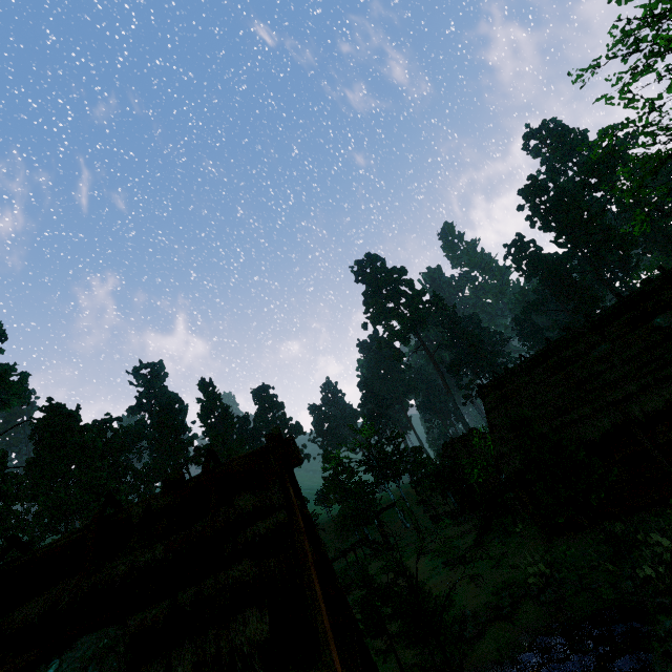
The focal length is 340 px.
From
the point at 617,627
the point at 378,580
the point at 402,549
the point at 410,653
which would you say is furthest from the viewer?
the point at 402,549

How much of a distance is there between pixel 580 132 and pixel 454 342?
5066 cm

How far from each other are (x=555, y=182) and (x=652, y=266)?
23.4m

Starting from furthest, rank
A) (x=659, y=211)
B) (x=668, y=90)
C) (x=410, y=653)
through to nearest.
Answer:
(x=659, y=211) → (x=410, y=653) → (x=668, y=90)

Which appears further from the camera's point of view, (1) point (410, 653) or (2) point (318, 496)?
(2) point (318, 496)

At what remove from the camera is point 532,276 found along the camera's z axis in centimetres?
7038

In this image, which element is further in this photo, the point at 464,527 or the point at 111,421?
the point at 111,421

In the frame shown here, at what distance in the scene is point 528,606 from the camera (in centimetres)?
1330

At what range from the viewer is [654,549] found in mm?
11125

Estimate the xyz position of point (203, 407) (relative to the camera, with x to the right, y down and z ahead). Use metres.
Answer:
(-25.57, 13.85, 64.69)

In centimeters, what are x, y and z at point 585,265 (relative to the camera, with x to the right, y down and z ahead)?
(5390, -1532, 7262)

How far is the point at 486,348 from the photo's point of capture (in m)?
72.1

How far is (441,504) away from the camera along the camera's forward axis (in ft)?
156

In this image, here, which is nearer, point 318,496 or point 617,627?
point 617,627

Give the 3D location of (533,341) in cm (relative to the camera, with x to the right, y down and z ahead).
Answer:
(4238, 124, 7194)

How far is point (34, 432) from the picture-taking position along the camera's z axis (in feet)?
145

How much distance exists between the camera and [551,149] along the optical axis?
7169 cm

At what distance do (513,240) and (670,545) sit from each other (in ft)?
243

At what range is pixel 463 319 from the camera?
7938 cm

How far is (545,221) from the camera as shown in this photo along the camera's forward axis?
65625 mm

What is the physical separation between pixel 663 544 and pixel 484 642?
7019mm

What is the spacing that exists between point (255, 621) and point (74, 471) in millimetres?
47004

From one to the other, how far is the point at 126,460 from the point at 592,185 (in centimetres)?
10217
